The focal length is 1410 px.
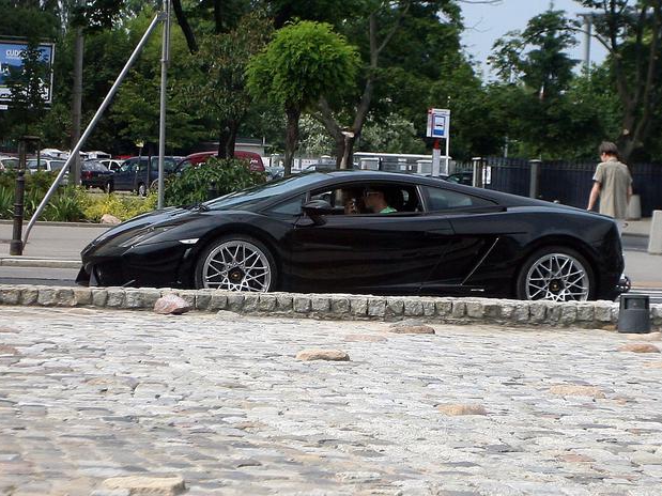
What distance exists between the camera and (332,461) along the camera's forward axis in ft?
16.8

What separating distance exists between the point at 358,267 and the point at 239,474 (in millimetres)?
6671

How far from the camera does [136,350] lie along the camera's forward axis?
25.8 feet

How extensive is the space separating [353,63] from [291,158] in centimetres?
228

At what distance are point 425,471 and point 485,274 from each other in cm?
654

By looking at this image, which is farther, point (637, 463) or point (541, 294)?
point (541, 294)

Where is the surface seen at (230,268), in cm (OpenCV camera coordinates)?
(-79, 16, 1112)

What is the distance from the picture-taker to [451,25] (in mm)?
49592

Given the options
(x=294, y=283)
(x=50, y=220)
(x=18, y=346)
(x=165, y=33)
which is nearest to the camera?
(x=18, y=346)

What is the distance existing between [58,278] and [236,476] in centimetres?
1052

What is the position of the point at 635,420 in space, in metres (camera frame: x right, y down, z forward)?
(1.37, 0.78, 6.36)

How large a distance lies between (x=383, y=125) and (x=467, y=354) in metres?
45.4

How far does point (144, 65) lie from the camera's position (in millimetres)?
75441

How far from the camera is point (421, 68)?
5259cm

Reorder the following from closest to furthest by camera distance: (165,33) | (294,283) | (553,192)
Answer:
(294,283) → (165,33) → (553,192)

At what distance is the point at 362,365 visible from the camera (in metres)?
7.72

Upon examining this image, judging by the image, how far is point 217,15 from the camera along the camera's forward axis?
3709cm

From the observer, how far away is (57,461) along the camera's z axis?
191 inches

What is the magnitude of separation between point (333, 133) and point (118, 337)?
39.2 meters

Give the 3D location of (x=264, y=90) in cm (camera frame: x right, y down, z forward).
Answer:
(-119, -284, 2539)

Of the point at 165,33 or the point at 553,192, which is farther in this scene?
the point at 553,192

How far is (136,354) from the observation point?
770cm

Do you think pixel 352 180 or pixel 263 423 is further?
pixel 352 180
